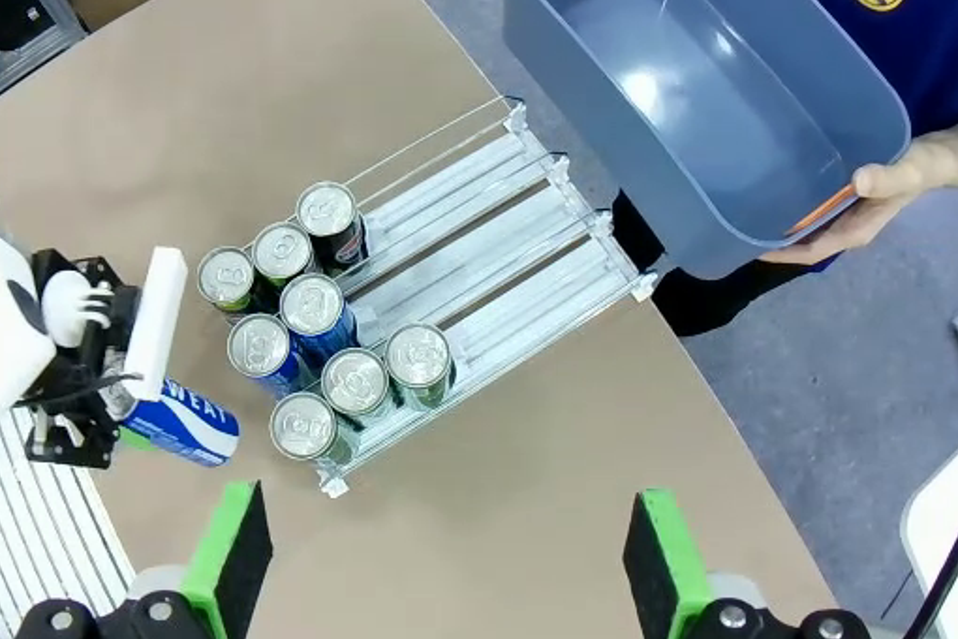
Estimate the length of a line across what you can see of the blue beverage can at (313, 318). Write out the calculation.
Actual size ~ 4.8 cm
Edges: (293, 331), (345, 300)
Size in pixels = sqrt((345 - 293)**2 + (331 - 300)**2) = 61 px
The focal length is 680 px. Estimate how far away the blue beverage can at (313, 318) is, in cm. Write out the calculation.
Depth = focal length * actual size / size in pixels = 680 * 4.8 / 61 = 53.5 cm
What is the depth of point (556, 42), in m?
0.443
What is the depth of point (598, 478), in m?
0.626
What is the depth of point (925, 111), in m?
0.450
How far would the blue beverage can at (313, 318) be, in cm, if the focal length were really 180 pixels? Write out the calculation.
Depth = focal length * actual size / size in pixels = 180 * 4.8 / 61 = 14.2 cm
